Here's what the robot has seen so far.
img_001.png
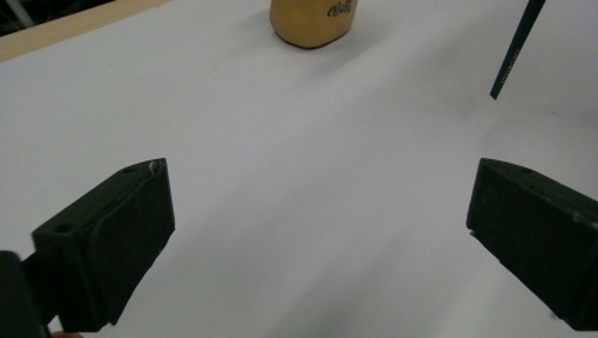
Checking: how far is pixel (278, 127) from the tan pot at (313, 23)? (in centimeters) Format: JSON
{"estimate_cm": 10.8}

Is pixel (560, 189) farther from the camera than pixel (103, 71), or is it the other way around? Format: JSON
{"estimate": "pixel (103, 71)"}

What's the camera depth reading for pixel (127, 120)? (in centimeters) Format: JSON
{"estimate_cm": 22.7}

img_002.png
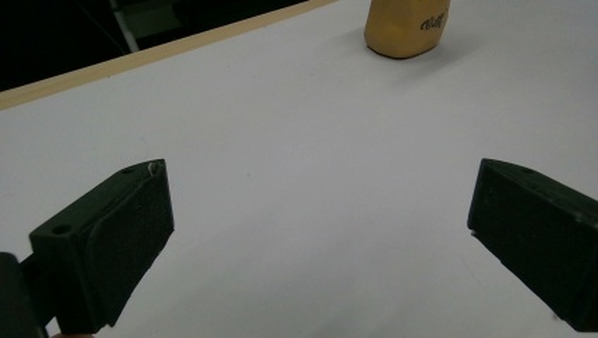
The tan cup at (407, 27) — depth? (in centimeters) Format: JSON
{"estimate_cm": 29.4}

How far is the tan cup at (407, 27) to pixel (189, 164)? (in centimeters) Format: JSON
{"estimate_cm": 23.8}

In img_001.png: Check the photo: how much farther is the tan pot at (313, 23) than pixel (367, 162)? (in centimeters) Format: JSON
{"estimate_cm": 6.0}

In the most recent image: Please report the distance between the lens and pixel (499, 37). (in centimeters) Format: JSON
{"estimate_cm": 34.6}

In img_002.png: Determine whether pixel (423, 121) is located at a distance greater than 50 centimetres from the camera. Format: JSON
{"estimate": false}

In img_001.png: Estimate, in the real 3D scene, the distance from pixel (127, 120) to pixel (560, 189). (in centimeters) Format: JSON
{"estimate_cm": 24.9}

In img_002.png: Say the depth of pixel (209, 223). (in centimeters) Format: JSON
{"estimate_cm": 18.6}

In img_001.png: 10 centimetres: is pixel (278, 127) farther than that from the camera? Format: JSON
{"estimate": true}

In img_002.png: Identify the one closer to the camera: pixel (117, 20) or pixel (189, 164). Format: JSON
{"estimate": "pixel (189, 164)"}

